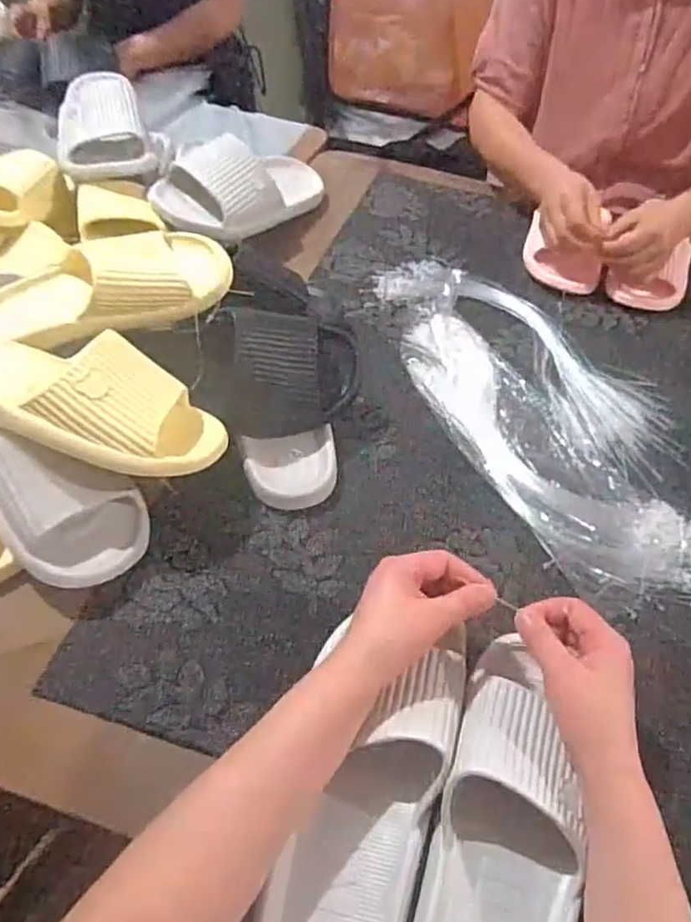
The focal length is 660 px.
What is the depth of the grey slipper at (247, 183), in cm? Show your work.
Edge pixels: (175, 156), (316, 209)
Actual size parallel to the image plane ≈ 19.6 cm
Apparent size = sqrt((316 - 175)^2 + (209 - 156)^2) = 151 px
Distance = focal length * actual size / apparent size = 660 * 19.6 / 151 = 85.7 cm
